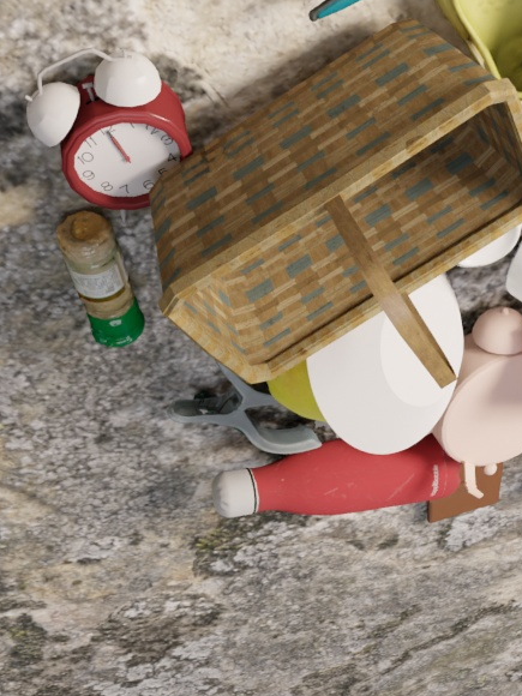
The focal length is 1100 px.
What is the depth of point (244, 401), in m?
0.97
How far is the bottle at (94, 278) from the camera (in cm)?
80.5
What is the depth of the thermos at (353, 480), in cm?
105.0
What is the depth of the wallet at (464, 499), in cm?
119.3
